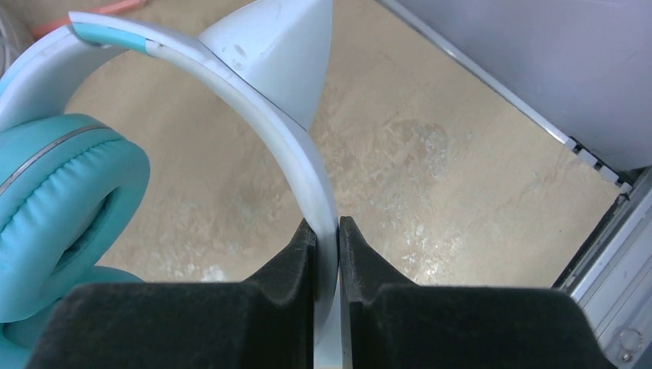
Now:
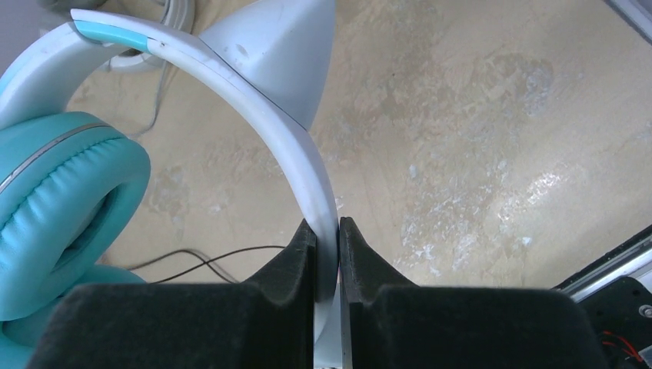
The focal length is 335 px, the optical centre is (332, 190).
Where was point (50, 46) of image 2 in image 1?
moved
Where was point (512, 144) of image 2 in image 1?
[425, 207]
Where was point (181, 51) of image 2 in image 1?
moved
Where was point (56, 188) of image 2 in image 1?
moved
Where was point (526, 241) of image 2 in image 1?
hidden
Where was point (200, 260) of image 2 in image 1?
out of view
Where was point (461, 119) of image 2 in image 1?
[371, 187]
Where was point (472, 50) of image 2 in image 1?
[369, 118]
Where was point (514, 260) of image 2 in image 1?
hidden
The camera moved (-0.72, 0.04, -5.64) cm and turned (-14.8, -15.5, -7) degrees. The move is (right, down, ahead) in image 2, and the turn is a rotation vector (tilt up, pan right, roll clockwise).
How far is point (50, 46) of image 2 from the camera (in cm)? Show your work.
Match in image 1: it moved, so can't triangulate
Depth ~ 10.8 cm
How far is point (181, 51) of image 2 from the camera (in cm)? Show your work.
Match in image 1: it moved, so can't triangulate
Depth ~ 10.3 cm
